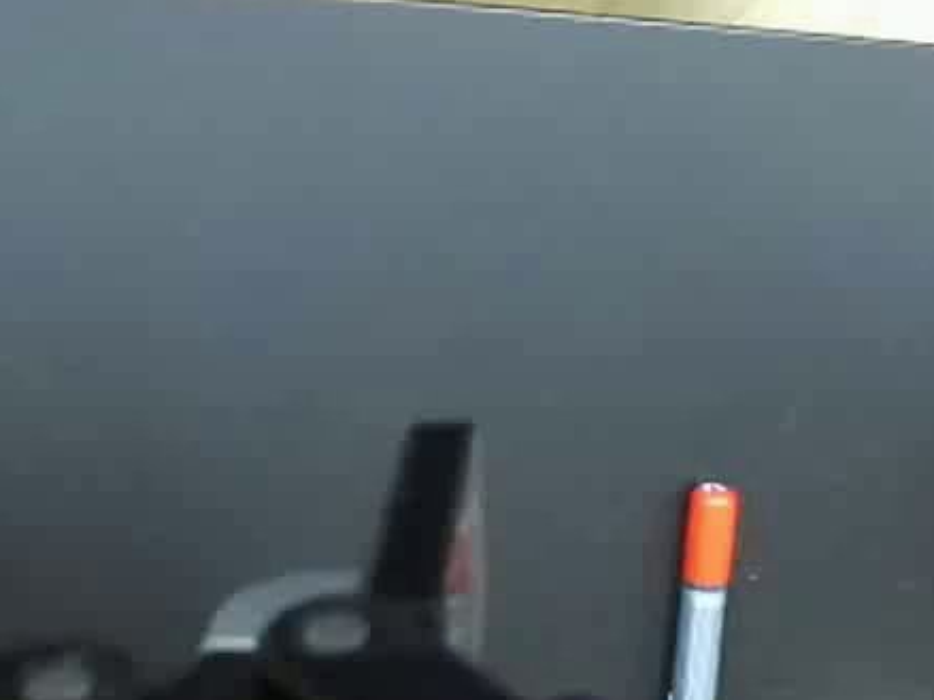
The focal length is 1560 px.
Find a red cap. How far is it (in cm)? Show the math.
Pixel: (707, 503)
Endpoints: (705, 588), (715, 484)
Size in the image = √((715 - 705)² + (588 - 484)²) = 104 px
True size ≈ 4.1 cm
Depth = focal length × true size / size in the image = 1560 × 4.1 / 104 = 61.5 cm
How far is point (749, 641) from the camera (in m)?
0.63
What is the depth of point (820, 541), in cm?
62.7
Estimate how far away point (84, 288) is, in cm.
54.0
